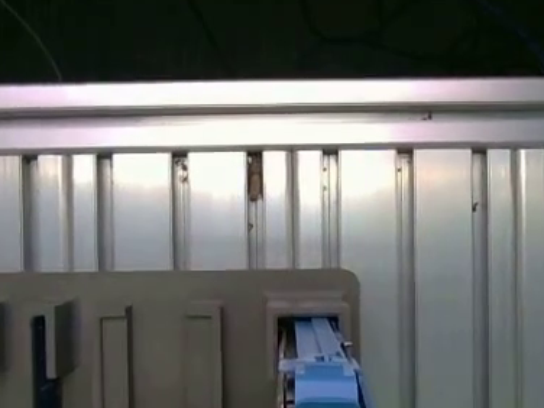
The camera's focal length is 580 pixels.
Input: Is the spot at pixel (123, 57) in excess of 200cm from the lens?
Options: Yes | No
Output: No
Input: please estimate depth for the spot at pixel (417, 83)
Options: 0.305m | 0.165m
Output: 0.305m
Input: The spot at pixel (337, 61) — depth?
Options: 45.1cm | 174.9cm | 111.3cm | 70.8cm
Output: 111.3cm
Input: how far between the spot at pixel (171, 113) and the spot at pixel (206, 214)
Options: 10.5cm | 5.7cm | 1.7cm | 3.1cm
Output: 5.7cm
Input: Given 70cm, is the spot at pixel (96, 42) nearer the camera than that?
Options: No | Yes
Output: No
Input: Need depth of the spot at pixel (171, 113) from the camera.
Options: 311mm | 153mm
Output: 311mm
